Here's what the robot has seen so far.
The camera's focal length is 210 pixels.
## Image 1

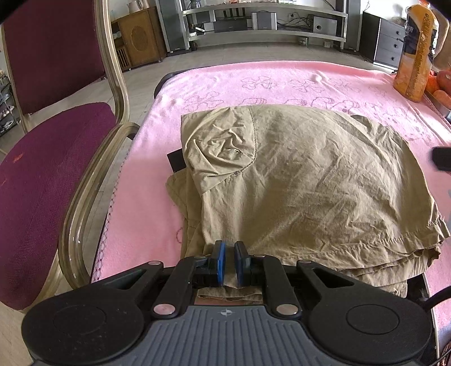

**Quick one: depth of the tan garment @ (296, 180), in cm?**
Around 15.9 cm

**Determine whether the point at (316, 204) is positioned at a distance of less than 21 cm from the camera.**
Yes

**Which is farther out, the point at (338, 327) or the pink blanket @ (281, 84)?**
The pink blanket @ (281, 84)

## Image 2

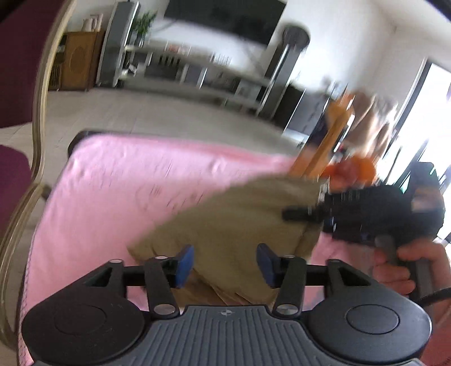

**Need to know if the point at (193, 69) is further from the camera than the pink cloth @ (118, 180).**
Yes

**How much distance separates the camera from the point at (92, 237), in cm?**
Around 24.8 cm

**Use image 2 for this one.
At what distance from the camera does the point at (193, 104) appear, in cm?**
Around 197.4 cm

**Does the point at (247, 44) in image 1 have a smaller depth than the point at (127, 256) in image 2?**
No

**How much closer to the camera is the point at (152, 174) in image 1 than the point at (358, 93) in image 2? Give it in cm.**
105.1 cm

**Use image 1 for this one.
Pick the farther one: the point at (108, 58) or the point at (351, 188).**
The point at (108, 58)

